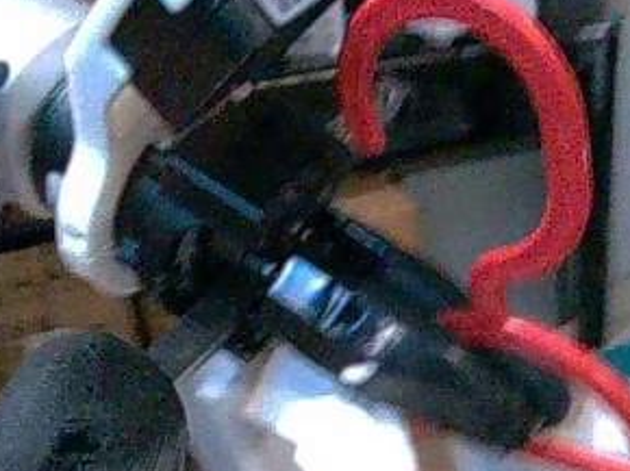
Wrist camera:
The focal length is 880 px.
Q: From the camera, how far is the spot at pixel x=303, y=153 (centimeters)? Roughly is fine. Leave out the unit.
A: 21
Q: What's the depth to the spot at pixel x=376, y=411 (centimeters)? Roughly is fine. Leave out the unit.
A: 20
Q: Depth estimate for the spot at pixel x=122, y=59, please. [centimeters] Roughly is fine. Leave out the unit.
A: 18
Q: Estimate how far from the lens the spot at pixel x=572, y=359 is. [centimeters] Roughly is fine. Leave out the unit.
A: 17
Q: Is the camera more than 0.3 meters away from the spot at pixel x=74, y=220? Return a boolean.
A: False
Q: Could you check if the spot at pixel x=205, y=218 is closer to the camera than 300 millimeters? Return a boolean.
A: True
